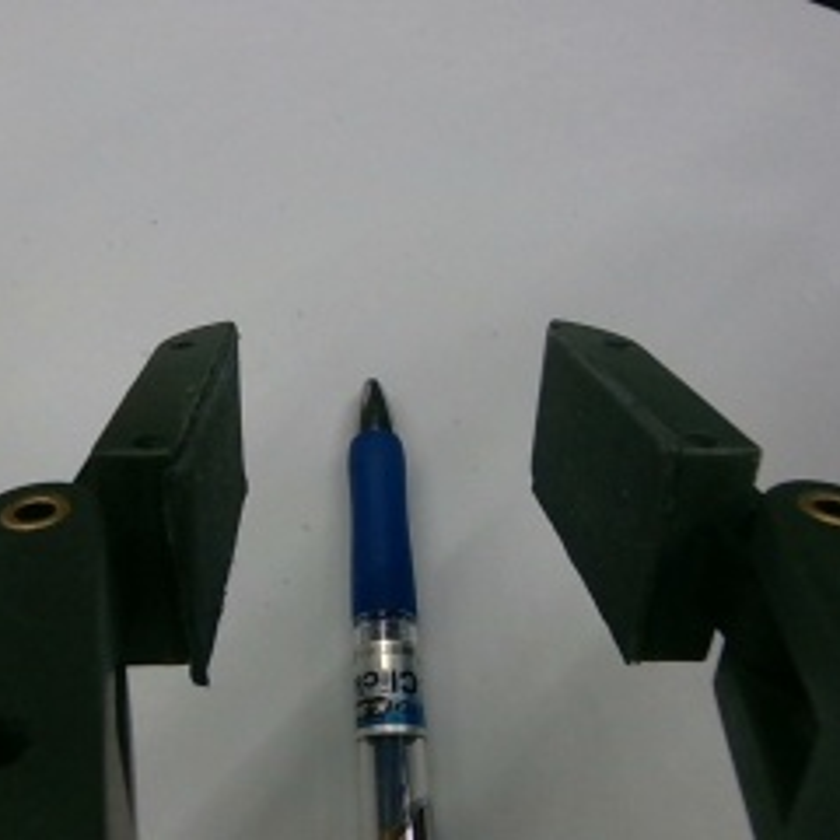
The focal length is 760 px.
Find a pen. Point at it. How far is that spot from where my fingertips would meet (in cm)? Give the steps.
Where the fingertips would meet: at (407, 434), depth ≈ 11.2 cm
Pen: at (383, 586), depth ≈ 13.6 cm
Forward = object depth - fingertip depth = 13.6 - 11.2 = 2.4 cm
Right of the fingertips ≈ -0.2 cm
Down from the fingertips ≈ 2.8 cm
Distance = √(forward² + right² + down²) = √(2.4² + (-0.2)² + 2.8²) = 3.7 cm
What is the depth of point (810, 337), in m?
0.182
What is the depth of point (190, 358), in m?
0.093
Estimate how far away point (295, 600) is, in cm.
14.5
